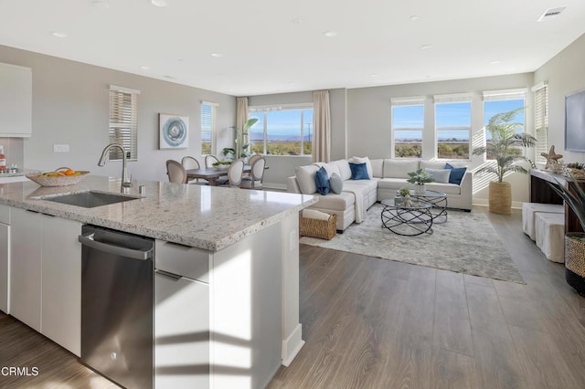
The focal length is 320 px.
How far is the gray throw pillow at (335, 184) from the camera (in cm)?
483.2
